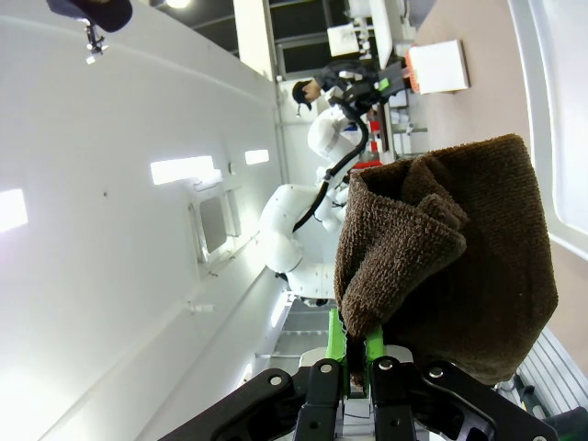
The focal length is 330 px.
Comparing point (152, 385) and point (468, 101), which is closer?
point (468, 101)

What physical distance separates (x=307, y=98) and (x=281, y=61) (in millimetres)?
4179

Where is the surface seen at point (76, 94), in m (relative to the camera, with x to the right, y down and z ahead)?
(-1.372, -0.884, 1.740)

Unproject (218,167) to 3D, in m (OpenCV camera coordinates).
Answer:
(-0.808, -0.721, 3.732)

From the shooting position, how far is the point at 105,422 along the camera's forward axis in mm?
1618

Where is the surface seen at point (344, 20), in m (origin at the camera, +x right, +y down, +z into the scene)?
(1.093, -4.161, 5.691)

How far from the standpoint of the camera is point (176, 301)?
266.1 centimetres

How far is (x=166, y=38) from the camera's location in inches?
110.72

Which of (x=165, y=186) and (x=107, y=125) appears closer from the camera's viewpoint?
(x=107, y=125)

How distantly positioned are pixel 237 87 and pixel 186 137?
1887 millimetres

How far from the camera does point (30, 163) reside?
1.406 meters

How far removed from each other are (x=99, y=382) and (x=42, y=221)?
101.7 cm

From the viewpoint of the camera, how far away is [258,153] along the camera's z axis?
16.860 feet

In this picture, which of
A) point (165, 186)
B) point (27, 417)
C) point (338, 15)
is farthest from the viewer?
point (338, 15)

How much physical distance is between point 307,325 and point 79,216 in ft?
12.858

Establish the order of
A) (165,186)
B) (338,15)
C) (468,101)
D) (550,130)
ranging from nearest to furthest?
(550,130)
(468,101)
(165,186)
(338,15)

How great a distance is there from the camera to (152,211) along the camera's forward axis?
2491mm

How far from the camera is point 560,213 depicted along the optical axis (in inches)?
12.33

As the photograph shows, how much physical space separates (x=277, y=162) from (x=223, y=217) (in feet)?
9.024

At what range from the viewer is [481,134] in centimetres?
55.9

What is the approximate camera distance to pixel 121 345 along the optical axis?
1.946 meters

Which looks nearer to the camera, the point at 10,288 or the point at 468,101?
the point at 468,101

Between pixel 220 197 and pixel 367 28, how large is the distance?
3.347m
